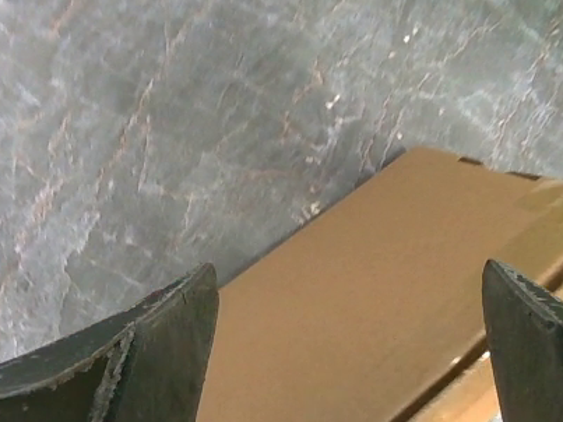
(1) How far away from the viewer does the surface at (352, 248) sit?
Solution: Around 23.6 cm
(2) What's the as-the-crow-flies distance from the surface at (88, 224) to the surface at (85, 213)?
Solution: Around 0.5 cm
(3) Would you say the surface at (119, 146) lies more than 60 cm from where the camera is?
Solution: No
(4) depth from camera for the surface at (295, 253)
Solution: Around 25.9 cm
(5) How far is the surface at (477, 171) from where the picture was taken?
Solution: Around 23.5 cm
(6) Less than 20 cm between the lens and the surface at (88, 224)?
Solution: No
